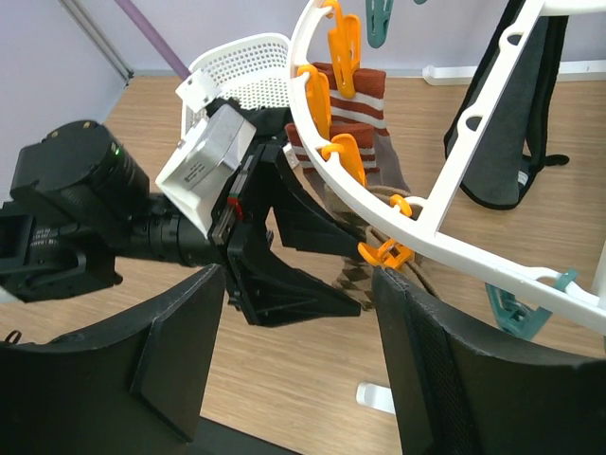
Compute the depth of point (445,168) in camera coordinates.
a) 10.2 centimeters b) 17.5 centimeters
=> b
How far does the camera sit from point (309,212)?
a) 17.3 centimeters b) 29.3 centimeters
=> b
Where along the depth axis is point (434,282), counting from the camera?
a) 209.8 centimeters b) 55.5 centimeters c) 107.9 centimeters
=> b
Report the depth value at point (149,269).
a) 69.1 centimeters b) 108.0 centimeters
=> a
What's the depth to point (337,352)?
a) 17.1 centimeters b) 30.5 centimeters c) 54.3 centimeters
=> c
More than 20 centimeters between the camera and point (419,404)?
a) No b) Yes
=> a
